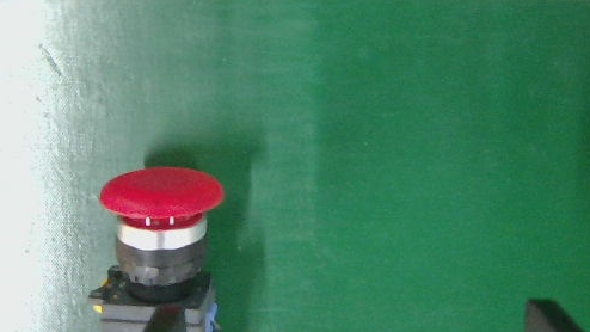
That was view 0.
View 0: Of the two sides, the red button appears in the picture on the left.
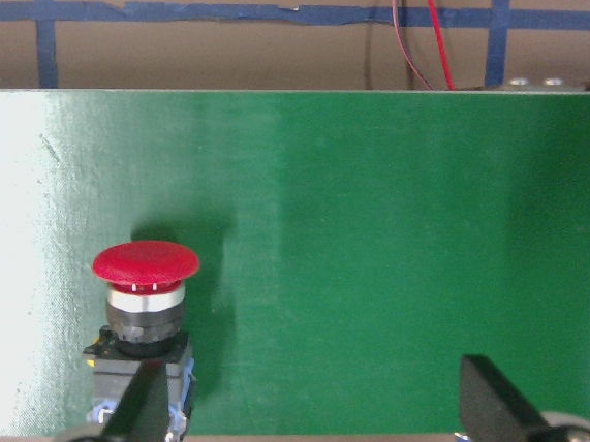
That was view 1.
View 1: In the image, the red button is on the left.
